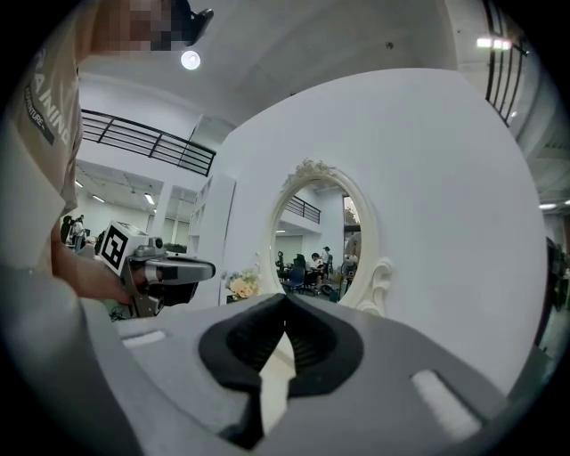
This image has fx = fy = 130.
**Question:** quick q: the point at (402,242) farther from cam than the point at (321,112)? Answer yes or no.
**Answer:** no

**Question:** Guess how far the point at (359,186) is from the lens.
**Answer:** 43.6 centimeters

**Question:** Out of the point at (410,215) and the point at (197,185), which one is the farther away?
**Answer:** the point at (197,185)

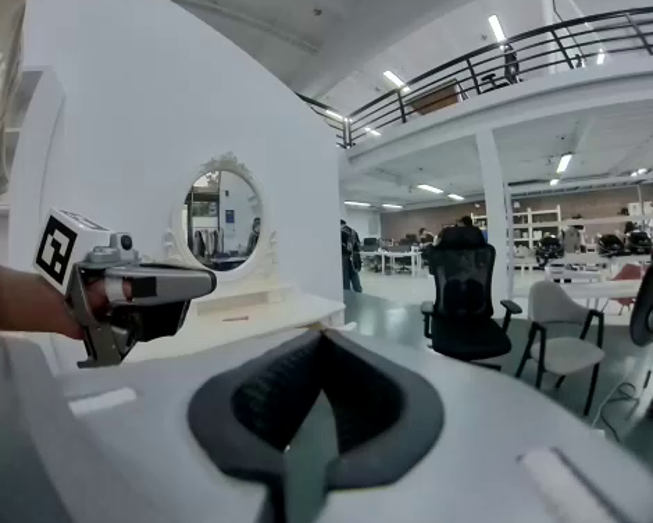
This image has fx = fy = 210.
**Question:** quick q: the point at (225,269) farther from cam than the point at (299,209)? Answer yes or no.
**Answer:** no

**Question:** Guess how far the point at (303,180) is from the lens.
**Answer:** 146.0 centimeters

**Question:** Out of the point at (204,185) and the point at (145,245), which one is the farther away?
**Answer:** the point at (204,185)

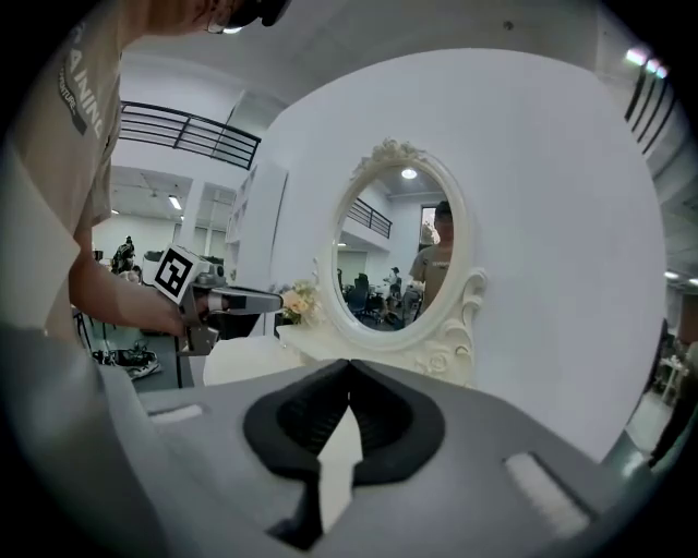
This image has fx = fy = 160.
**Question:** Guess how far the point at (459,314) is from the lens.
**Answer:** 34.9 centimeters

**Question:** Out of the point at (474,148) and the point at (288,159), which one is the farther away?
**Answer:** the point at (288,159)

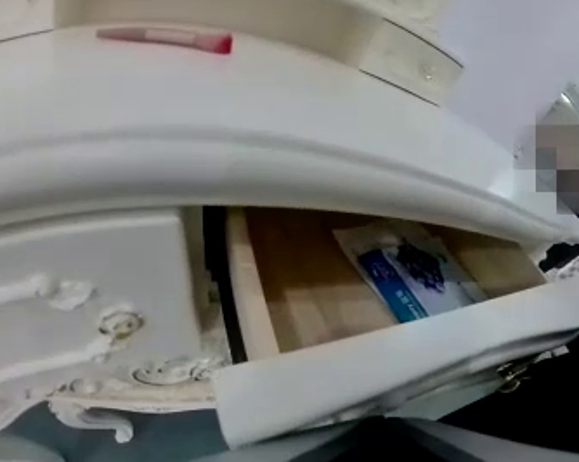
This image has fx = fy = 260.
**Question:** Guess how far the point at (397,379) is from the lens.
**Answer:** 8.3 centimeters

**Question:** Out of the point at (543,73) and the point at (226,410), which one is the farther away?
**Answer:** the point at (543,73)

